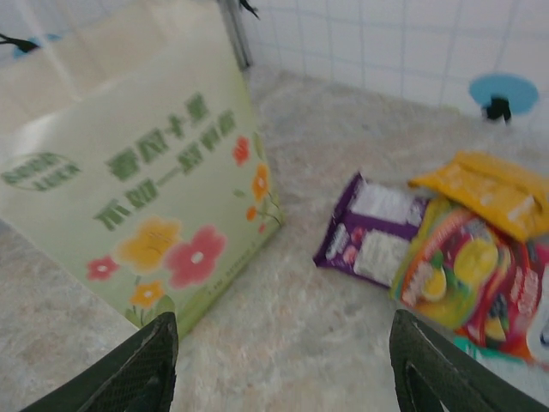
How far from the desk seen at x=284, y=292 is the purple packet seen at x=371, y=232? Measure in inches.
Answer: Approx. 4.5in
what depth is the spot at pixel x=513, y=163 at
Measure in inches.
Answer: Approx. 16.6in
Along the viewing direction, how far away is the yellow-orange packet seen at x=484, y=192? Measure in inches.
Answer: Approx. 13.2in
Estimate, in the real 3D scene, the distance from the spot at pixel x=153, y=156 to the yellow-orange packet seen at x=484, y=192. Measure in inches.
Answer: Approx. 12.3in
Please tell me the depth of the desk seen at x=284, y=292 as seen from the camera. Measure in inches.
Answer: Approx. 14.6in
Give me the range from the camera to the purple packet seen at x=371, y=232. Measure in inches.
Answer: Approx. 14.3in
